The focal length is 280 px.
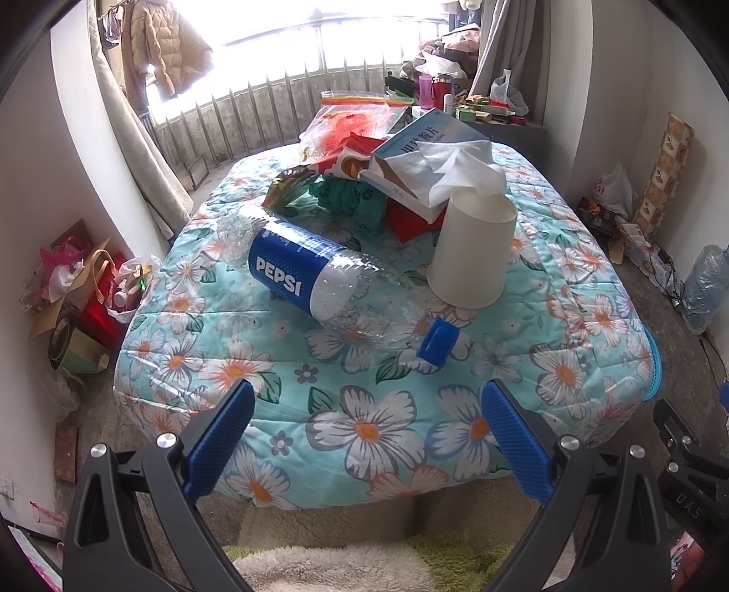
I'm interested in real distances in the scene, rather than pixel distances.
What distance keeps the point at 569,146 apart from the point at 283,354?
147.6 cm

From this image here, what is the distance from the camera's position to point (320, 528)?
0.164 meters

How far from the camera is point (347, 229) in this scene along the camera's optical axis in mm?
306

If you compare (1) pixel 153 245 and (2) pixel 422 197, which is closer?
(2) pixel 422 197

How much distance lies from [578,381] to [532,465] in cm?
17.1

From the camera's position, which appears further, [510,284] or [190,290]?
[190,290]

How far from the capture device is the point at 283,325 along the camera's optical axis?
23.3cm

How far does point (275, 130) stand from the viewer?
1.854 m

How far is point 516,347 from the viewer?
0.663 feet

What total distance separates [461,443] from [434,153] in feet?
0.739

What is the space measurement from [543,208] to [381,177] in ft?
0.922

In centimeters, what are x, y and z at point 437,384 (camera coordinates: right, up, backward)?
(5.1, -5.5, -18.9)

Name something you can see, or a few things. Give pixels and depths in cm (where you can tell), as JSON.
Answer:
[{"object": "crumpled white tissue", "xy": [451, 169], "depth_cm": 15.8}, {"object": "clear plastic zip bag", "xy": [356, 119]}, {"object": "upside-down white paper cup", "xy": [474, 250], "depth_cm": 19.1}, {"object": "pale blue cardboard box", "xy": [437, 131], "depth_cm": 22.7}]

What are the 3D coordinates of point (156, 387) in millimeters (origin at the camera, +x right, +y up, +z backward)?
(-195, -76, -202)

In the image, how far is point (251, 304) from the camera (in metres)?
0.249

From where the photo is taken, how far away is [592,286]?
0.786 ft

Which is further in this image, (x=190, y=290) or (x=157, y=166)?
(x=157, y=166)

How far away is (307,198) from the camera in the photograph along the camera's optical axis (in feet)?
1.182
